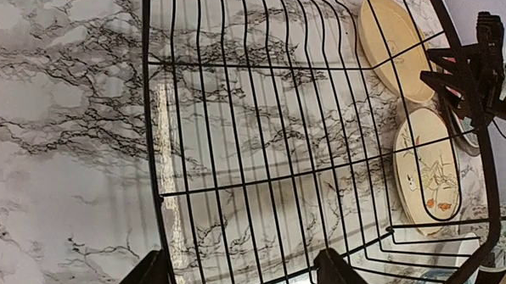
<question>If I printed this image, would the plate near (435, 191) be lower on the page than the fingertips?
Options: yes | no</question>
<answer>no</answer>
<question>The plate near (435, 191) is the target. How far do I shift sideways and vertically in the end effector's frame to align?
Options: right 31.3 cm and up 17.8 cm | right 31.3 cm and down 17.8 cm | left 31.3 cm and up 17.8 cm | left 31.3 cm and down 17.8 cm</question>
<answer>right 31.3 cm and down 17.8 cm</answer>
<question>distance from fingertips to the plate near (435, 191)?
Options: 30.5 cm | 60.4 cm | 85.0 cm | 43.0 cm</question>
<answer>43.0 cm</answer>
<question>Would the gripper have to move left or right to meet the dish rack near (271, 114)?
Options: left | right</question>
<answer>right</answer>
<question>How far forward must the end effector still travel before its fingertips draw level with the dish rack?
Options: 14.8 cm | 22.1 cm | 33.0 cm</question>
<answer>22.1 cm</answer>
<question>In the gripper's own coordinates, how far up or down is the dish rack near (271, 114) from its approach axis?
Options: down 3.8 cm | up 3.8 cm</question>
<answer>down 3.8 cm</answer>
